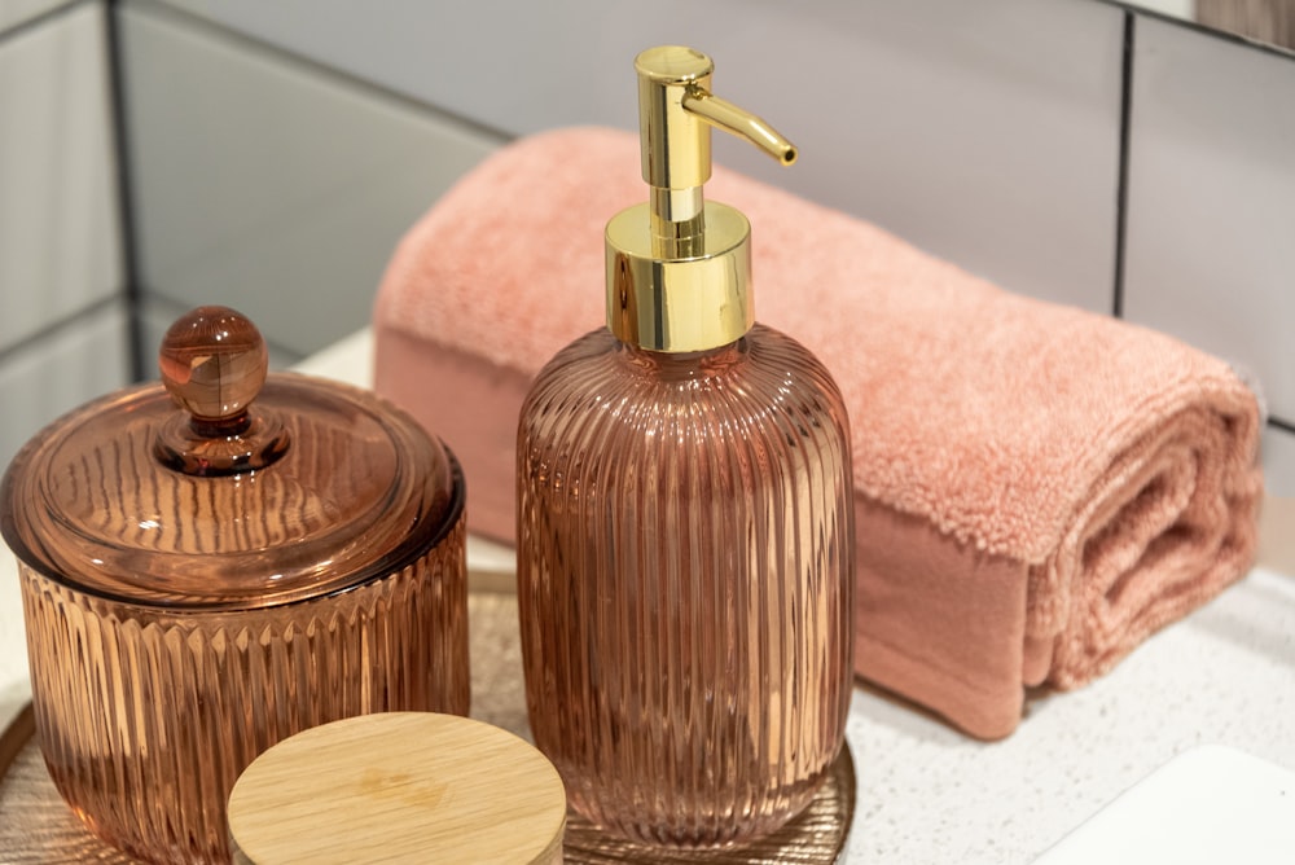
From the viewpoint of this photo, the glass soap dispenser bottle at (686, 519) is 61 cm away.
The depth of the pink towel at (938, 395) is 68 cm.
The gold pump nozzle lies at roughly 60 cm from the camera.
The straight-line distance between point (1061, 728) and the pink towel at (938, 395) is 9 cm.
The depth at point (1061, 728) is 70 cm.
